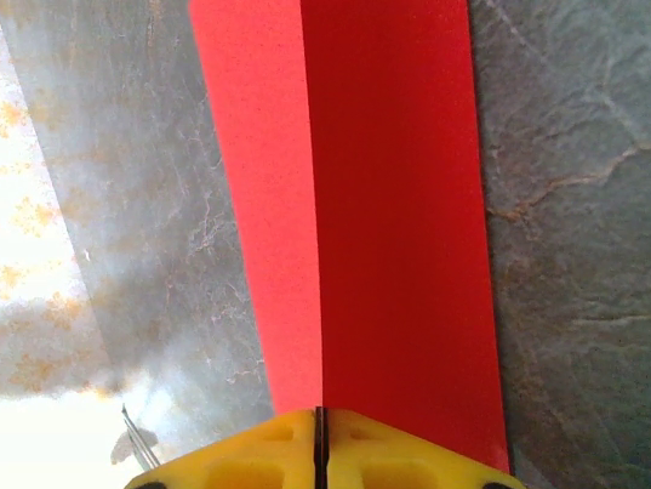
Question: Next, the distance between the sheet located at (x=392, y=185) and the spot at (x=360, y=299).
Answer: 0.020 m.

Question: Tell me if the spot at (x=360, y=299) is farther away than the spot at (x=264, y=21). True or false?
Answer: False.

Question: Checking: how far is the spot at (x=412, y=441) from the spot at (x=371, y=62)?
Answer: 0.060 m.

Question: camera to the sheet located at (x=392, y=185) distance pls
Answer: 0.077 m.

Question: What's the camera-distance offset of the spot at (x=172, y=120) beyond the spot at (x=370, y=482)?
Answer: 0.114 m.

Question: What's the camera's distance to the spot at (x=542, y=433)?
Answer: 0.081 m.

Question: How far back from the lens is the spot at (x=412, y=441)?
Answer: 0.075 m.

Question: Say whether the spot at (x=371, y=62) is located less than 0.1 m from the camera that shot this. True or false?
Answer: True.

